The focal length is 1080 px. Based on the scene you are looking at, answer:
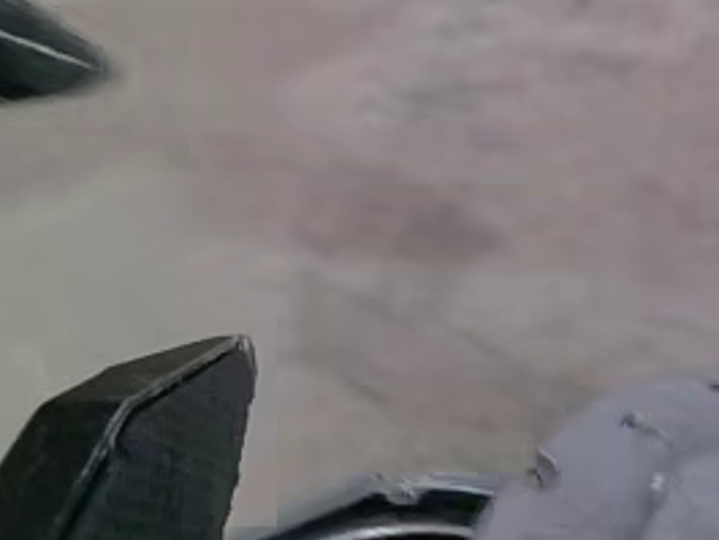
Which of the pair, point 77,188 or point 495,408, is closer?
point 495,408

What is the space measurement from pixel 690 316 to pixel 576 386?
0.079 feet

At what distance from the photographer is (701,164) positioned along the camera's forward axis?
20.1 centimetres

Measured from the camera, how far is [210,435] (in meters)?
0.093

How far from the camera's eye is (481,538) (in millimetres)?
141

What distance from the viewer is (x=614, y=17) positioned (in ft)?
0.777

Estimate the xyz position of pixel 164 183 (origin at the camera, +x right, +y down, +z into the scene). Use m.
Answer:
(-0.040, -0.019, 0.236)

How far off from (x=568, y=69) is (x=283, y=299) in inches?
3.20

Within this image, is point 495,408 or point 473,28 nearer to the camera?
point 495,408

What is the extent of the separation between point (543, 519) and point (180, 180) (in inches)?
4.92

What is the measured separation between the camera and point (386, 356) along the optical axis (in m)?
0.188

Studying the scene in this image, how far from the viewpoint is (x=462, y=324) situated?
0.621ft

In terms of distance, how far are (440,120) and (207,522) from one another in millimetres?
149

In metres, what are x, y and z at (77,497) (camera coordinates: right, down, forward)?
(-0.017, 0.014, 0.071)

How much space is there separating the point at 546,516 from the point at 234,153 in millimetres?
123

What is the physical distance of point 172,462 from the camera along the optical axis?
0.276ft

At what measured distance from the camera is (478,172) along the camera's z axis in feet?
0.699

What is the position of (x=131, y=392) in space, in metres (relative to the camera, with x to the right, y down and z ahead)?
(-0.017, 0.009, 0.083)

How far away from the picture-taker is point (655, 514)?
0.444 feet

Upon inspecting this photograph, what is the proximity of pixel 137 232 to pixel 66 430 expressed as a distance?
0.155m
